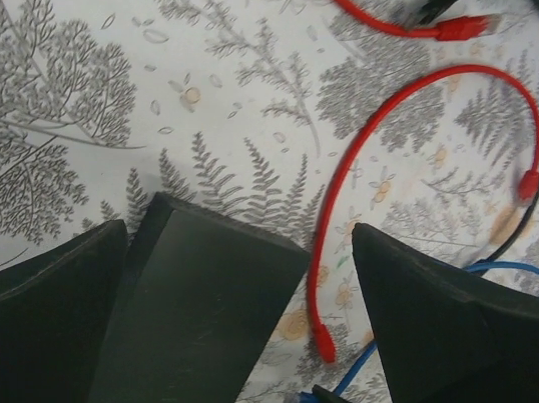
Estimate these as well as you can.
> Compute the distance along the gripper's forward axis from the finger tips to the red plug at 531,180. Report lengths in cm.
approx. 15.9 cm
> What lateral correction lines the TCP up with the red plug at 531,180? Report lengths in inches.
right: 10.8 in
